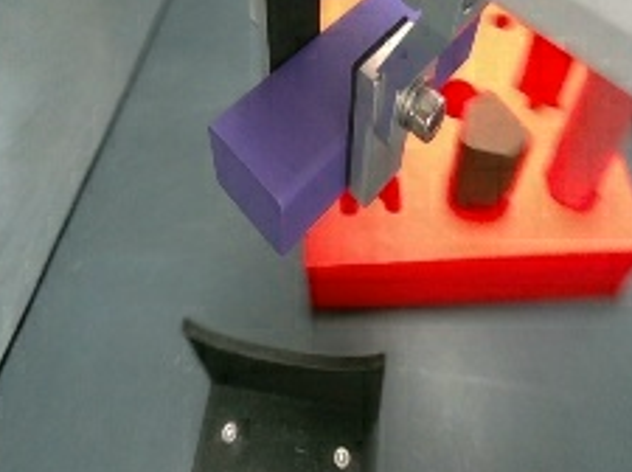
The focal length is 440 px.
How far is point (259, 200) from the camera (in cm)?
13.1
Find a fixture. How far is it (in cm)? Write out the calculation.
Pixel: (285, 448)
Opposite edges: (197, 450), (373, 471)
Span in the image = √((373 − 197)² + (471 − 450)²) = 177 px
True span ≈ 11.6 cm
Depth = focal length × true span / span in the image = 440 × 11.6 / 177 = 28.8 cm
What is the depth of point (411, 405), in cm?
30.0
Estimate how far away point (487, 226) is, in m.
0.299
